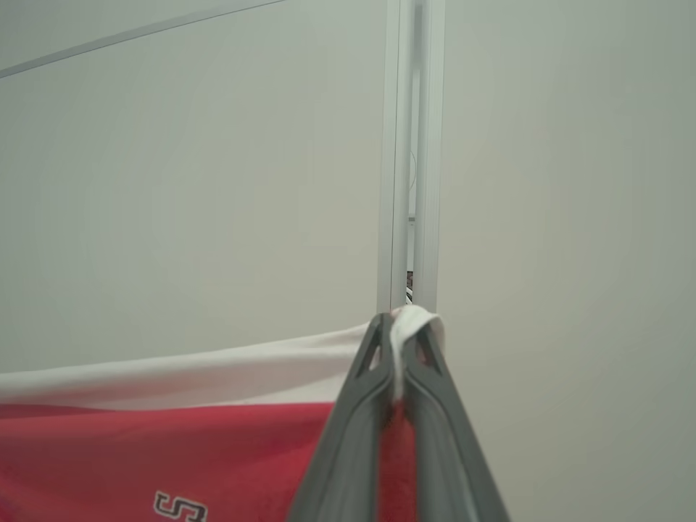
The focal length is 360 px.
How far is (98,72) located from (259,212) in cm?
41.7

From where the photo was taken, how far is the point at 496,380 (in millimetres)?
390

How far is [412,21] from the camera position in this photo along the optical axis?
1.464 feet

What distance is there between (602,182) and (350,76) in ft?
1.09

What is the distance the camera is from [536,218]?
37.7cm

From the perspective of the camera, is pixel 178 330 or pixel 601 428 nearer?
pixel 601 428

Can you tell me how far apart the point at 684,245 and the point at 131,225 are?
737 mm

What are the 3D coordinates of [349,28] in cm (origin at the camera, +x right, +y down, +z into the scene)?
(0.2, -30.8, 46.7)

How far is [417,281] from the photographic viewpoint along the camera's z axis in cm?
43.0

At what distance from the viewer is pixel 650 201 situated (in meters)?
0.33

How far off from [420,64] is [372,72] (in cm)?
6.2

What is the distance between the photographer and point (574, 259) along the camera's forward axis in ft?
1.18

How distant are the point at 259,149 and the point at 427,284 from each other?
29.8 centimetres

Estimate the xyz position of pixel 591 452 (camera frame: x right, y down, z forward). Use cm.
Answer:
(25.7, 20.4, 34.3)

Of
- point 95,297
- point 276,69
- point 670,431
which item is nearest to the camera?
point 670,431

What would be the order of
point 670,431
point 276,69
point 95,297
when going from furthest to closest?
point 95,297
point 276,69
point 670,431

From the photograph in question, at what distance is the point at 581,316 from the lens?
1.168 feet

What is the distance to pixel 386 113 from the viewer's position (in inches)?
17.34

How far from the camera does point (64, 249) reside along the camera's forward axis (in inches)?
25.41

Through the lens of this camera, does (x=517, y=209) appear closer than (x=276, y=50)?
Yes

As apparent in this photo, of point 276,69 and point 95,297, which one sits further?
point 95,297

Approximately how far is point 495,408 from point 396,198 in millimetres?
274

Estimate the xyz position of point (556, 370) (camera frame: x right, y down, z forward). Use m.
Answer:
(0.227, 0.121, 0.364)
